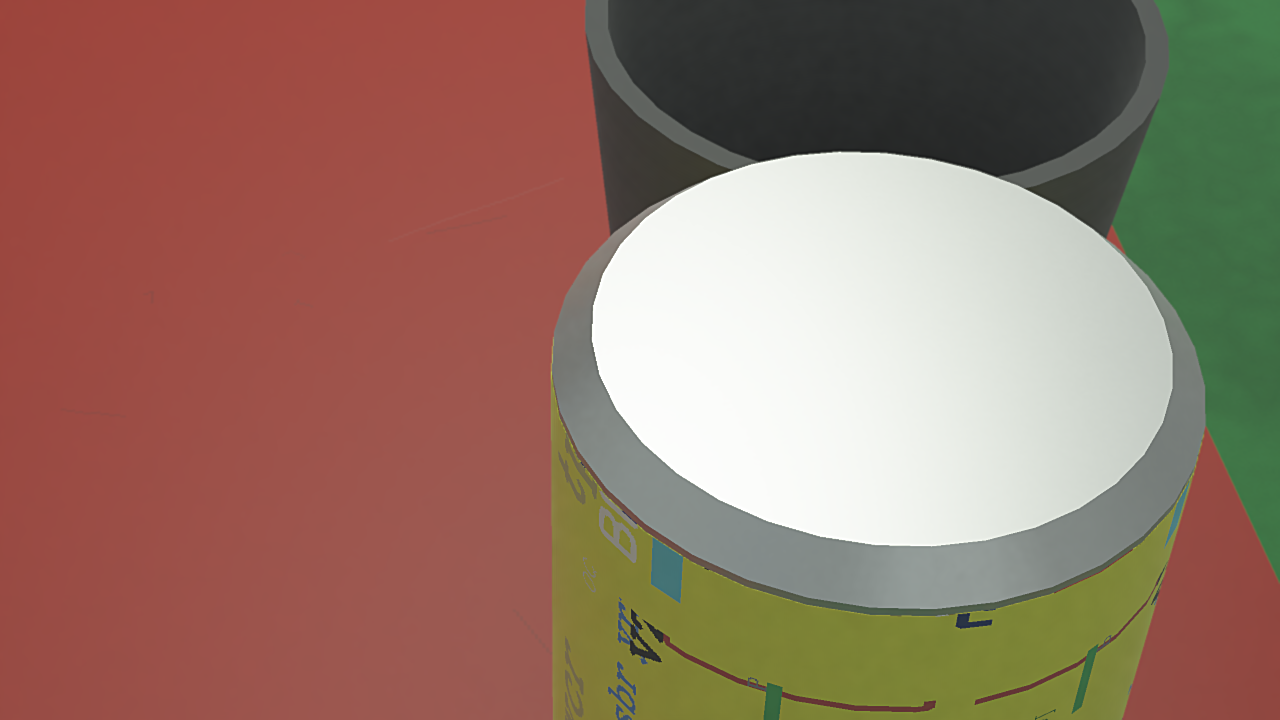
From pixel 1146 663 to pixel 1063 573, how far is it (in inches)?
6.01

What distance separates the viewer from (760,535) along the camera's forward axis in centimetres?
19.5

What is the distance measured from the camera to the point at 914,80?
32.5cm

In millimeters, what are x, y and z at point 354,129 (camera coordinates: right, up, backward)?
(-58, 47, -436)

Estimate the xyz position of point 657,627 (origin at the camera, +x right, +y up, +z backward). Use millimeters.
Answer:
(2, -26, -208)

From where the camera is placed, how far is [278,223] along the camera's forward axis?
0.414 meters

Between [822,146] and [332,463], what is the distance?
0.334 ft

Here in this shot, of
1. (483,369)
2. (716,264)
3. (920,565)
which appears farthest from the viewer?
(483,369)

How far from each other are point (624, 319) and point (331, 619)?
14.4cm

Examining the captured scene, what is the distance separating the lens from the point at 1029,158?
317 millimetres

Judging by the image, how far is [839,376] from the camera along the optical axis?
8.23 inches

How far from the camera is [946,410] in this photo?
206mm

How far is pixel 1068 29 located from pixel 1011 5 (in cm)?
1.1

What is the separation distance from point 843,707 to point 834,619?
0.013 metres

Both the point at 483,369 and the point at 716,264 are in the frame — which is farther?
the point at 483,369

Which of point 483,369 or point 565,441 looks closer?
point 565,441

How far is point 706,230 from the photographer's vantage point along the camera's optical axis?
0.225 metres

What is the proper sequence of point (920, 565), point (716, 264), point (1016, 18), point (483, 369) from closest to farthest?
point (920, 565), point (716, 264), point (1016, 18), point (483, 369)

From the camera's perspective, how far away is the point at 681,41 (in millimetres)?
311

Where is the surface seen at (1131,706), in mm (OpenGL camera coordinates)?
(77, -54, -333)

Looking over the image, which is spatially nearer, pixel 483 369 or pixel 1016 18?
pixel 1016 18

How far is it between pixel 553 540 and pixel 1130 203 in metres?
0.228

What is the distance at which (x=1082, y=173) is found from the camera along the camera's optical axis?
26.1 centimetres
